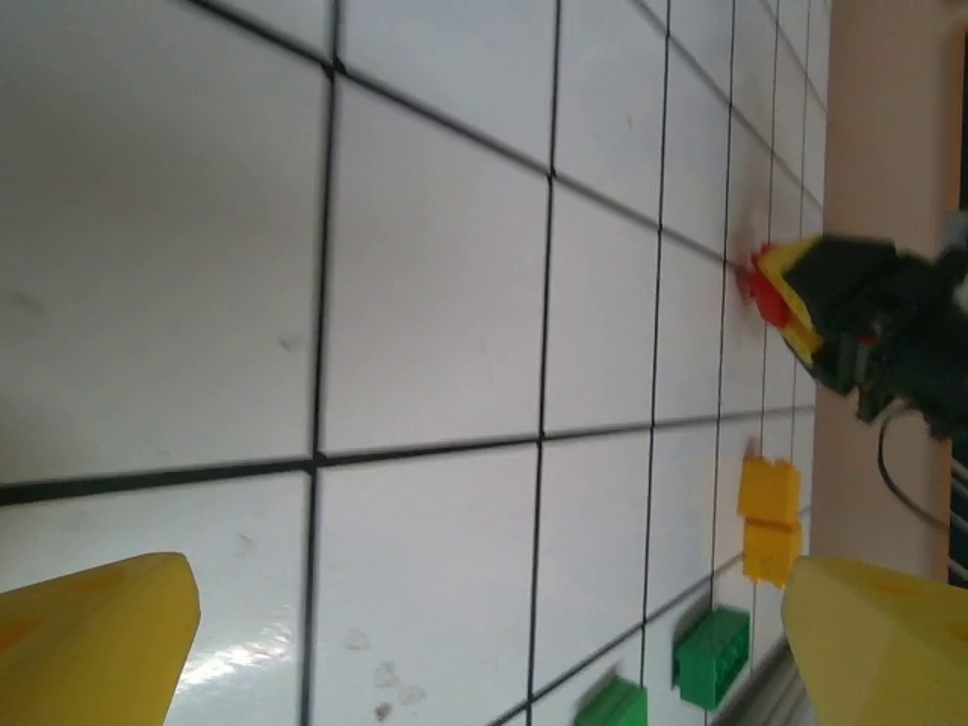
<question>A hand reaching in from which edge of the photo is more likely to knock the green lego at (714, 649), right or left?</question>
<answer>Right</answer>
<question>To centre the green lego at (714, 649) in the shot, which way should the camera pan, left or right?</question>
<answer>Right</answer>
